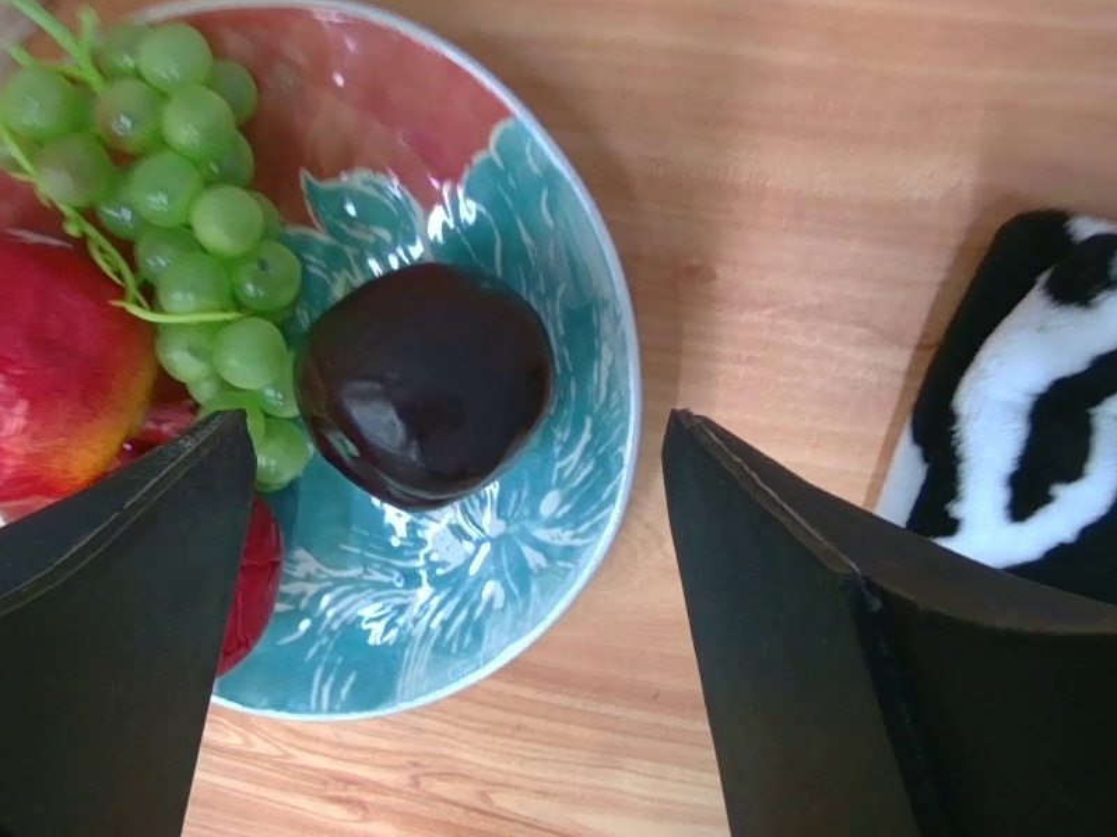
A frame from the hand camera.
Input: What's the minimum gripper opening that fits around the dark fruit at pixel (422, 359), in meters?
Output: 0.057 m.
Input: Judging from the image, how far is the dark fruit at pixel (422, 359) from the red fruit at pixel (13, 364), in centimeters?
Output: 10.2 cm.
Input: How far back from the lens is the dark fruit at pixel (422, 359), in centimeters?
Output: 20.6 cm.
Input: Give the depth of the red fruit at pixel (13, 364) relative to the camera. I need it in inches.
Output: 8.6 in.
